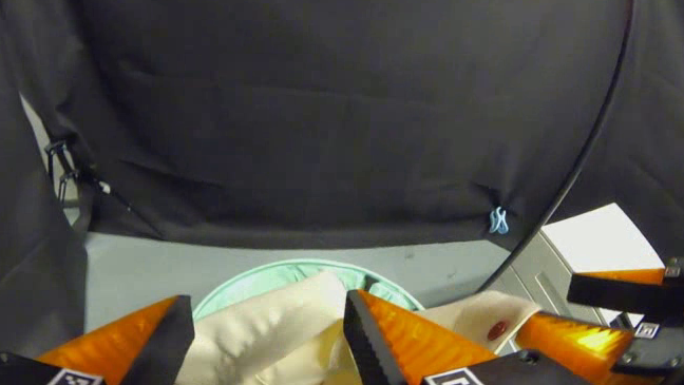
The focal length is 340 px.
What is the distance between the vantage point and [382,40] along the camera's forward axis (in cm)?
61.6

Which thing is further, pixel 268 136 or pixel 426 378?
pixel 268 136

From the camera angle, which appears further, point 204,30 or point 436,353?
point 204,30

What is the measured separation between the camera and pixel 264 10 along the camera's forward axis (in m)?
0.522

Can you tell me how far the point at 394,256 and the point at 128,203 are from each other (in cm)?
83.6

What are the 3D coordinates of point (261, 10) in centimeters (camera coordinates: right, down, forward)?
(-13.4, -37.8, 52.1)

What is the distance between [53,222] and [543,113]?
1322mm

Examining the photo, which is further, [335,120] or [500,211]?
[500,211]

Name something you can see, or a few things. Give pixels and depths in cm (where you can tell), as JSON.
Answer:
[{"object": "green laundry hamper", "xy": [269, 276]}, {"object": "black cloth wall", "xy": [333, 83], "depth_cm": 67.0}, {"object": "cream garment", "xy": [269, 363]}]

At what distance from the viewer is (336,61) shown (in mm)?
633

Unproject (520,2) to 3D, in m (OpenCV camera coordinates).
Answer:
(0.442, -0.452, 0.576)

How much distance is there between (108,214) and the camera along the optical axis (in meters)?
0.784

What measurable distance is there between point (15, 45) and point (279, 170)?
2.286ft

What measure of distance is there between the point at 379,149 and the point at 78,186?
80.0 centimetres

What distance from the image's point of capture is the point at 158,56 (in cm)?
54.9

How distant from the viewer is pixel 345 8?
1.805ft

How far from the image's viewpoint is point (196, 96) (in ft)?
2.027

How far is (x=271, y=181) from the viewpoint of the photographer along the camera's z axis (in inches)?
32.64
